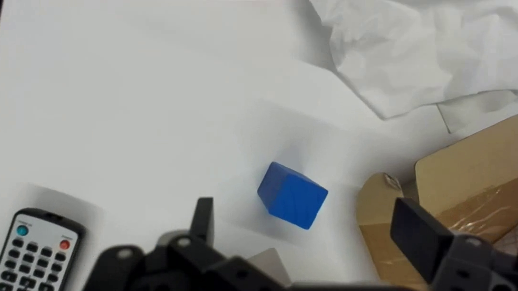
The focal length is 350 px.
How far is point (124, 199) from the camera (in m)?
0.268
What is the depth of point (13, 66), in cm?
24.5
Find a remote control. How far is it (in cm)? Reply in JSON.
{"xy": [27, 285], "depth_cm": 24.9}
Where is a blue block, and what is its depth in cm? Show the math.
Position in the image: (298, 198)
Edges: (279, 218), (301, 174)
Size in pixels = √((301 - 279)² + (218 - 174)²) = 49 px
Actual size ≈ 3.1 cm
Depth = focal length × actual size / size in pixels = 350 × 3.1 / 49 = 22.1 cm
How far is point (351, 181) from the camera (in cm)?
28.2
